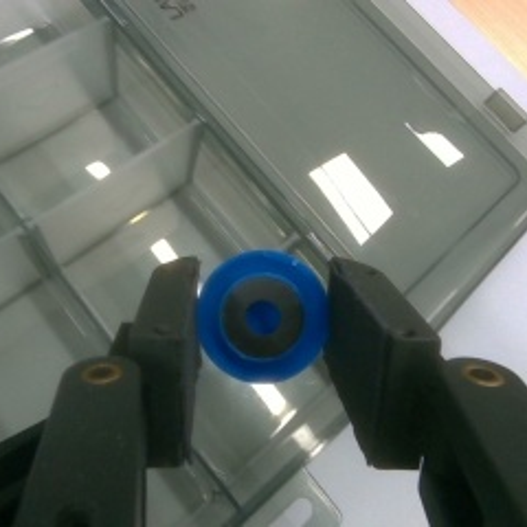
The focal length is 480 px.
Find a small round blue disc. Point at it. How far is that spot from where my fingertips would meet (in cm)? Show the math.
Where the fingertips would meet: at (256, 291), depth ≈ 11.2 cm
Small round blue disc: at (262, 319), depth ≈ 9.0 cm
Forward = object depth − fingertip depth = 9.0 − 11.2 = -2.2 cm
Right of the fingertips ≈ -0.1 cm
Down from the fingertips ≈ 0.4 cm
Straight-line distance = √(forward² + right² + down²) = √((-2.2)² + (-0.1)² + 0.4²) = 2.2 cm
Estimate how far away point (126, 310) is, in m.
0.17
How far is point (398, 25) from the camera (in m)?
0.23
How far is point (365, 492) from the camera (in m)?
0.17
